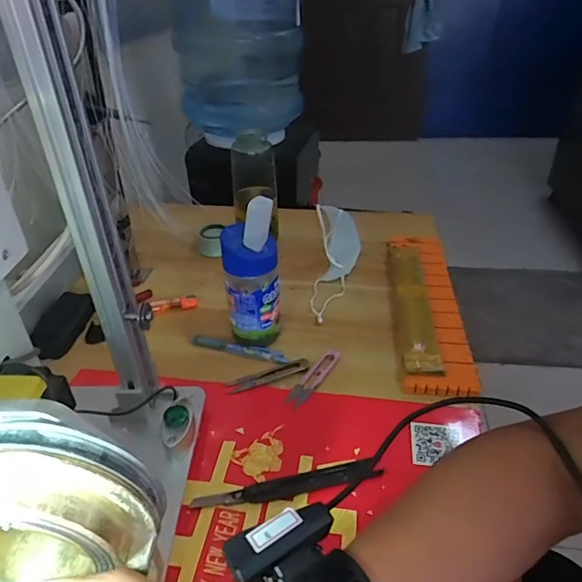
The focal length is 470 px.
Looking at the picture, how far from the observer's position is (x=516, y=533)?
0.981 feet

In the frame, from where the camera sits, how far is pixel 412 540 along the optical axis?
27.9 cm

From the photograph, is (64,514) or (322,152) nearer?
(64,514)

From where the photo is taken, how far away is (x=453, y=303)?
645 millimetres

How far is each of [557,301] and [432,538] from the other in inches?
65.97

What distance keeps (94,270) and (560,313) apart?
67.08 inches

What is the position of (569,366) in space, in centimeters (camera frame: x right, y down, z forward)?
(89.1, 24.1, 150.5)

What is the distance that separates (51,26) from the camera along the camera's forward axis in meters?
0.300

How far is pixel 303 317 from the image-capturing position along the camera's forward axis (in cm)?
65.2

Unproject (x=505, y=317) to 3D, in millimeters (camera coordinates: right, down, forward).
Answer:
(759, 92, 1660)

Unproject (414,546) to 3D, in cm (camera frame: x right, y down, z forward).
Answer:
(7.3, 15.1, 27.8)

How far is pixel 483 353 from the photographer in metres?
1.539

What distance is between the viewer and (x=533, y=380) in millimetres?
1484

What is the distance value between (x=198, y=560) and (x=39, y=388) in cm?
18.9

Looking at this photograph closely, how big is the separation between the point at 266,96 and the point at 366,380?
689mm

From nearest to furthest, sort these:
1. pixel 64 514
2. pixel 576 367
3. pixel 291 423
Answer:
pixel 64 514 < pixel 291 423 < pixel 576 367

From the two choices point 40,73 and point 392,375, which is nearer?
point 40,73

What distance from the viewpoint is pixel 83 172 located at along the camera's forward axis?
0.341 meters

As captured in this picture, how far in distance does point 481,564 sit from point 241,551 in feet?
0.488

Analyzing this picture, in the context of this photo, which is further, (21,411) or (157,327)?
(157,327)

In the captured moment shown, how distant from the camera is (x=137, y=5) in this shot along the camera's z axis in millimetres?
993

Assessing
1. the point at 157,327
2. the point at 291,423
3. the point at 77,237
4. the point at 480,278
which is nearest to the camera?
the point at 77,237

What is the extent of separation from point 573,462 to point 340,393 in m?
0.249
